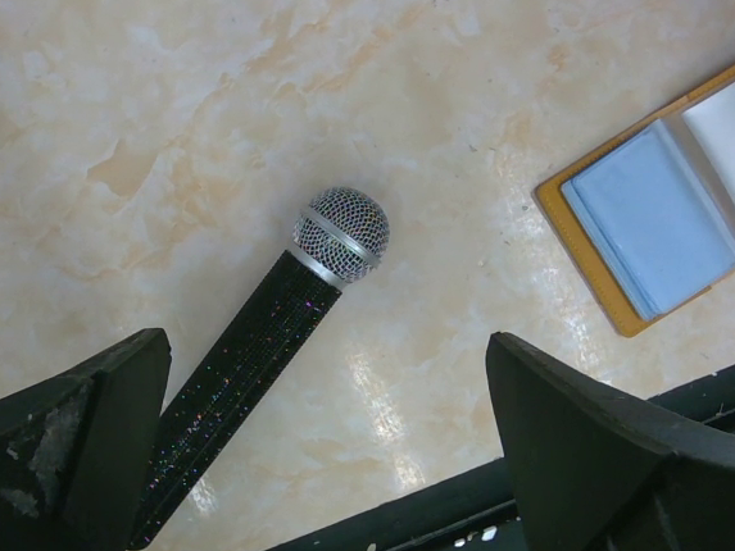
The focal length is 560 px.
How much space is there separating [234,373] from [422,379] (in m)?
0.112

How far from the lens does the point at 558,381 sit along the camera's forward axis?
0.353 ft

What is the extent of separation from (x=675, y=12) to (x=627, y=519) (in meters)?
0.342

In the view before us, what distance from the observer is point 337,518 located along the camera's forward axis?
332 millimetres

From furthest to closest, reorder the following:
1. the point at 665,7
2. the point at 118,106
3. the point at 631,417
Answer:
1. the point at 665,7
2. the point at 118,106
3. the point at 631,417

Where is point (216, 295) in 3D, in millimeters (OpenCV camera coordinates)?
(-89, 12, 319)

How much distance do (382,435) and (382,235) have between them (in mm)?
124

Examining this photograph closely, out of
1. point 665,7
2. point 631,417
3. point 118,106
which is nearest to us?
point 631,417

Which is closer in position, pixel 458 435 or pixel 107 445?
pixel 107 445

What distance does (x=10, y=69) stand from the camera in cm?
30.4

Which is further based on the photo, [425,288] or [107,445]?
[425,288]

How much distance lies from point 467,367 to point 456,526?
9.9cm

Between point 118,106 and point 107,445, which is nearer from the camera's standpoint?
point 107,445

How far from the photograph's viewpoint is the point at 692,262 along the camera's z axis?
1.080 feet

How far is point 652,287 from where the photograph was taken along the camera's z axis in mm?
329

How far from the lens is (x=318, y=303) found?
0.287 m

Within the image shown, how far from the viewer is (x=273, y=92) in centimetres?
31.6

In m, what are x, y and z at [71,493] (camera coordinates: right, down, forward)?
(-0.050, 0.037, 0.090)

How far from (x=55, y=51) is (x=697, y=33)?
1.220 ft

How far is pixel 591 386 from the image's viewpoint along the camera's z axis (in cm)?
10.6

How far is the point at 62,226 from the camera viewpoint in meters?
0.310

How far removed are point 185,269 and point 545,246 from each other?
21.1 centimetres

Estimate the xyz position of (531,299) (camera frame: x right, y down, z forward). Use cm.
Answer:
(9.5, 1.4, 33.4)
